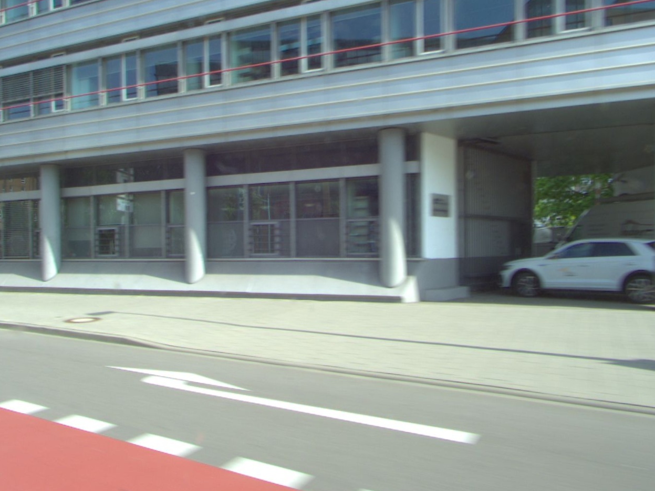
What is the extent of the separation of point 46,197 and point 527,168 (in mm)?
16565

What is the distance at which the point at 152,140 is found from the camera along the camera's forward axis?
49.3 feet

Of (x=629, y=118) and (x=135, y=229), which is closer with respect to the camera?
(x=629, y=118)

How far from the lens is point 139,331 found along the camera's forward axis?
30.3 feet

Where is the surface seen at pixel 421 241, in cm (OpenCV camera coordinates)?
(245, -9, 1397)

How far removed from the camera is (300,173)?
14.8m

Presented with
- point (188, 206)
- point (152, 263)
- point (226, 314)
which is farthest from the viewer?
point (152, 263)

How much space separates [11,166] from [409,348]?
16114 millimetres

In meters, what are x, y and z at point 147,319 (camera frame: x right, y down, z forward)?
(-3.83, 1.51, 10.63)

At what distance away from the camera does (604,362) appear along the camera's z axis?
7375 millimetres

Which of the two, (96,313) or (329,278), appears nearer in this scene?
(96,313)

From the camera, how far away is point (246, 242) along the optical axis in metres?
15.4

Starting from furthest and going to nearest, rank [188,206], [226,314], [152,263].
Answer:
[152,263], [188,206], [226,314]

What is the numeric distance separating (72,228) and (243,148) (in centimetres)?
739

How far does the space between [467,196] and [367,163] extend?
317 centimetres

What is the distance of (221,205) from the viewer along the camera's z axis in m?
19.5

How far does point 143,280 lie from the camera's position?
52.0 ft

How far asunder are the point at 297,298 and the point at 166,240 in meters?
5.26

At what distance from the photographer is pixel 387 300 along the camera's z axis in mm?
13250

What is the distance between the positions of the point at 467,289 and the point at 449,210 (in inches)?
84.3

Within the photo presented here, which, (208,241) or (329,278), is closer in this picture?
(329,278)

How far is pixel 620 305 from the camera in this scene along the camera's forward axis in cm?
1289

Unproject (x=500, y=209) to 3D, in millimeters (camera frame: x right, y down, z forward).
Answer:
(5451, -1108, 17043)
